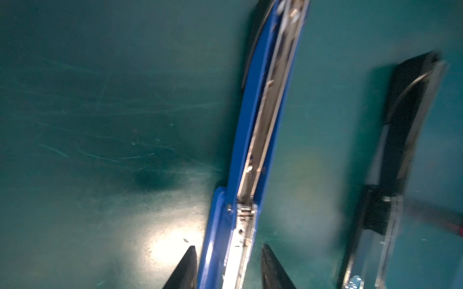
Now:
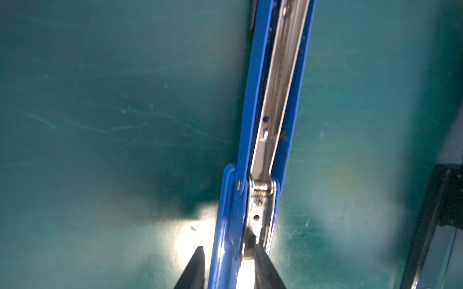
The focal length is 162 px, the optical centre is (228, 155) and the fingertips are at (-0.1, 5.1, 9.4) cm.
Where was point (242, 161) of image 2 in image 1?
[232, 189]
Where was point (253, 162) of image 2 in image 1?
[240, 189]
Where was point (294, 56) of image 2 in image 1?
[274, 113]
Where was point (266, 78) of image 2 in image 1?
[253, 129]
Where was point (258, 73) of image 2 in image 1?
[248, 126]
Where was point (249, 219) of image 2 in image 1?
[235, 233]
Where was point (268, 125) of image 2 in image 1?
[253, 161]
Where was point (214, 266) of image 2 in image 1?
[202, 270]
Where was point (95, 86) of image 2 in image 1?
[109, 122]
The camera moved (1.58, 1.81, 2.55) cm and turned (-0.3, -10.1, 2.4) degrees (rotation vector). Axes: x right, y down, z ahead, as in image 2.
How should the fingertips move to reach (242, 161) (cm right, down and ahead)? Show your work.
Match in image 1: (232, 189)
Lens distortion: small, but non-square pixels can throw off triangulation
Depth by eye ≈ 9.5 cm
Right of the camera = (x - centre x) · depth / focal length = (242 - 228) · 9.5 / 162 = 0.8 cm
Down from the camera = (y - centre y) · depth / focal length = (161 - 155) · 9.5 / 162 = 0.4 cm
Offset = (right, down, depth) - fingertips = (0.8, 0.4, 9.5) - (-0.1, 5.1, 9.4) = (0.9, -4.7, 0.1) cm
Would the fingertips close on that exact spot? no
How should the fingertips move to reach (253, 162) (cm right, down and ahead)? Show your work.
Match in image 1: (240, 189)
Lens distortion: small, but non-square pixels can throw off triangulation
Depth by eye ≈ 9.3 cm
Right of the camera = (x - centre x) · depth / focal length = (253 - 228) · 9.3 / 162 = 1.4 cm
Down from the camera = (y - centre y) · depth / focal length = (162 - 155) · 9.3 / 162 = 0.4 cm
Offset = (right, down, depth) - fingertips = (1.4, 0.4, 9.3) - (-0.1, 5.1, 9.4) = (1.5, -4.7, -0.1) cm
Would the fingertips close on that exact spot? no
